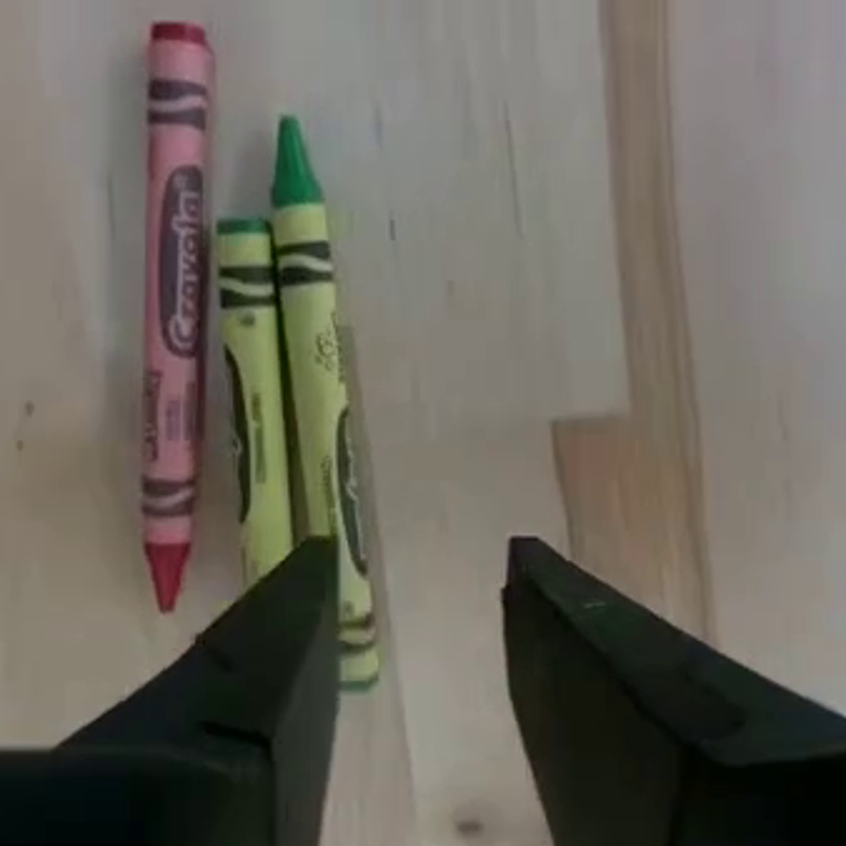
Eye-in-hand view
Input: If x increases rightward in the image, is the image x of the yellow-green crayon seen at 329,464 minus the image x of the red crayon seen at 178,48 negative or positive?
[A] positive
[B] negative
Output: [A]
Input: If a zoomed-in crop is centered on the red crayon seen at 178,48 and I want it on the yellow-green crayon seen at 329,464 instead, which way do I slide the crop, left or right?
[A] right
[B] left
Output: [A]
